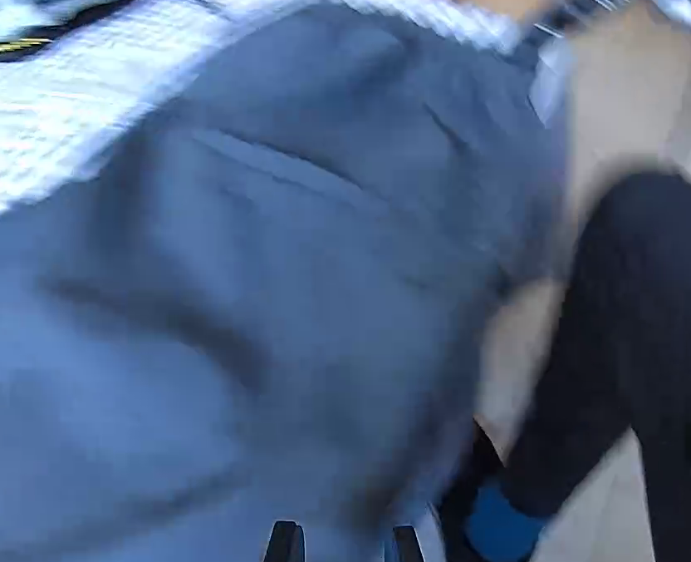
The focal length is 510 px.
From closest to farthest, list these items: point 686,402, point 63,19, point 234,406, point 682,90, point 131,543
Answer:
point 131,543, point 234,406, point 686,402, point 63,19, point 682,90

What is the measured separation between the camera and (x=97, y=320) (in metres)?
0.20

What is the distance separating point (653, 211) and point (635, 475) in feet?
1.74

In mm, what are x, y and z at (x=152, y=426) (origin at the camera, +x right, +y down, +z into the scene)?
(-75, 53, 181)

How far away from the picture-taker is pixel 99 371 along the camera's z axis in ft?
0.63

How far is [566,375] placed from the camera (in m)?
0.37

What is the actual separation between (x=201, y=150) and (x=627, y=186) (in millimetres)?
291

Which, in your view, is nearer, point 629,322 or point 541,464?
point 629,322

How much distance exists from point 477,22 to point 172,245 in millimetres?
456

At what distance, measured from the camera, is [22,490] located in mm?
165

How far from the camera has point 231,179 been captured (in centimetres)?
26.1

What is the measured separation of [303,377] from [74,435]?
0.322ft

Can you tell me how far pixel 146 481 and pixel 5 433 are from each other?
76 millimetres

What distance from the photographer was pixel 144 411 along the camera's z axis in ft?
0.60

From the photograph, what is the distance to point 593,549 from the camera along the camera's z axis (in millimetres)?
573

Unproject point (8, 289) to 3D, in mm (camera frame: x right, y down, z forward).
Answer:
(-170, -5, 221)

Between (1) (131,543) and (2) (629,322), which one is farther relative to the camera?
(2) (629,322)

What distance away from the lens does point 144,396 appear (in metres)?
0.19

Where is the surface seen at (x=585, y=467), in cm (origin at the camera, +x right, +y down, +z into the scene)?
(21.4, 15.5, 39.4)

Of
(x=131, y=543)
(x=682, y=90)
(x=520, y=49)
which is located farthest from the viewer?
(x=682, y=90)

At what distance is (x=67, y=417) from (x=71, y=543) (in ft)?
0.17

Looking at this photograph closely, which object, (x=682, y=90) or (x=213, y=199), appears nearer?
(x=213, y=199)

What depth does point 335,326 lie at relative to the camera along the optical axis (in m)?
0.21
